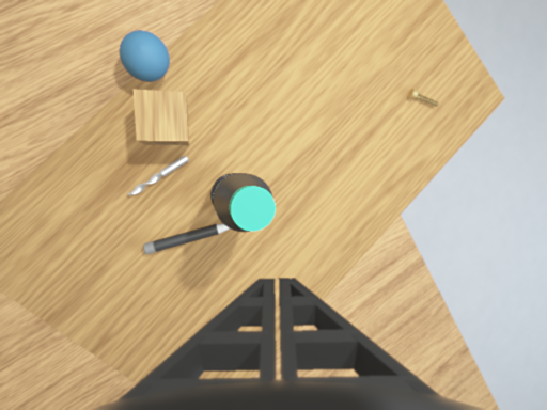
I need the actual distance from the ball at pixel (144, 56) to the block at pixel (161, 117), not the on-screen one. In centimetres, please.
Roughly 5.3cm

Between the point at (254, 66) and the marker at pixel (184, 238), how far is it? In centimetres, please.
Roughly 19.8cm

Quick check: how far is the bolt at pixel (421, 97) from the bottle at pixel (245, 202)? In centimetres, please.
Roughly 29.1cm

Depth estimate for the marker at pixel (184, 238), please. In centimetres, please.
Roughly 30.6cm

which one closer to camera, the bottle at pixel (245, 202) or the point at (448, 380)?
The bottle at pixel (245, 202)

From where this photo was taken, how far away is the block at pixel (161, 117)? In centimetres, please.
Roughly 26.0cm

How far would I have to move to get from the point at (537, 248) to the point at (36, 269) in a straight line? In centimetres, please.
Roughly 187.8cm

